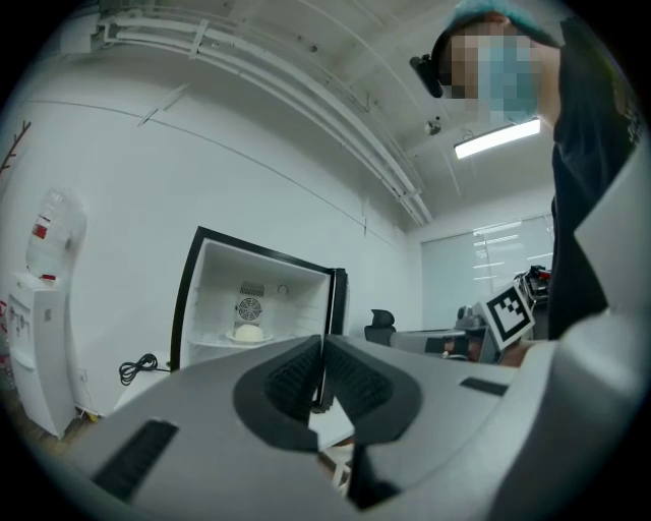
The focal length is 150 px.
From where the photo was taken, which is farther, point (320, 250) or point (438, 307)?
point (438, 307)

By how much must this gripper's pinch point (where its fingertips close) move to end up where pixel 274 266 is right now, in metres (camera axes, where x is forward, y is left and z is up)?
(0.324, 0.154, 0.034)

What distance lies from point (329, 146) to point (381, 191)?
1.24 m

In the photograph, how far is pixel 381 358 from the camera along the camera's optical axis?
6.9 centimetres

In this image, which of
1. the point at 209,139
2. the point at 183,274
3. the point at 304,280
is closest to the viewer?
the point at 183,274

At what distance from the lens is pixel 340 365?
87 mm

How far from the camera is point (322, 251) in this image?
1.40 m

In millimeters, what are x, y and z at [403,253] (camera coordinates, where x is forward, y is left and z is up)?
(2588, -1421, 101)

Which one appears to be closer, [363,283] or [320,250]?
[320,250]

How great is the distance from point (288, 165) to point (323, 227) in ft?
2.31

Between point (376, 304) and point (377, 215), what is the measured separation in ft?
4.36

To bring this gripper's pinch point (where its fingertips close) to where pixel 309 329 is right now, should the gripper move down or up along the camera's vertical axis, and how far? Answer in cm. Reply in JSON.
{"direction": "down", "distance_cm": 18.5}

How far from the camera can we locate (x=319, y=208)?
1479 mm

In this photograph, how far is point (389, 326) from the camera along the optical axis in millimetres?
1416

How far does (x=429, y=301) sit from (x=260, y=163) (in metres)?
2.90

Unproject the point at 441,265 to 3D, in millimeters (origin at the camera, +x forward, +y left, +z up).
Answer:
(2186, -1950, -93)

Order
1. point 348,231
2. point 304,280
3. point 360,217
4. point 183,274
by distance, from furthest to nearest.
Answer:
1. point 360,217
2. point 348,231
3. point 304,280
4. point 183,274

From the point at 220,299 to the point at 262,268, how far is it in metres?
0.20

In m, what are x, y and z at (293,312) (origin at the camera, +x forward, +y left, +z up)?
(0.597, 0.126, -0.217)

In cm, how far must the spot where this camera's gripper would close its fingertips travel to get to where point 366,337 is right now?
130.7

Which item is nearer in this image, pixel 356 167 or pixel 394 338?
pixel 394 338

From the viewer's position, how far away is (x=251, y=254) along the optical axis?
359 mm

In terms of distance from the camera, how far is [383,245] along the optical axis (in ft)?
7.08

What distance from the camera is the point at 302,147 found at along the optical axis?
149.4 centimetres

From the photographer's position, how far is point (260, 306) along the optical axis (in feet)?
1.78

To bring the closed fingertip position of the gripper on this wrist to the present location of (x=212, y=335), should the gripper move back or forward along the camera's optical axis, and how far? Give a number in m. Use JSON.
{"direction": "forward", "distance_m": 0.248}

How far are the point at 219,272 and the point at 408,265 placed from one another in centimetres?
288.0
